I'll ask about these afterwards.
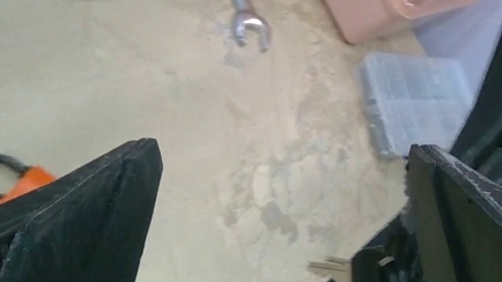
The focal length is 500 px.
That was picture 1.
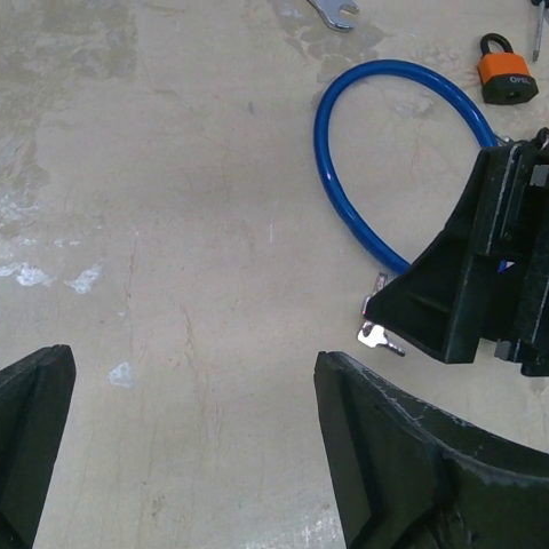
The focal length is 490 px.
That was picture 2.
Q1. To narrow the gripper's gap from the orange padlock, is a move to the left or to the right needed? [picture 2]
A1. Right.

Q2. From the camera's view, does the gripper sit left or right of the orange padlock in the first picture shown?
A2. Right.

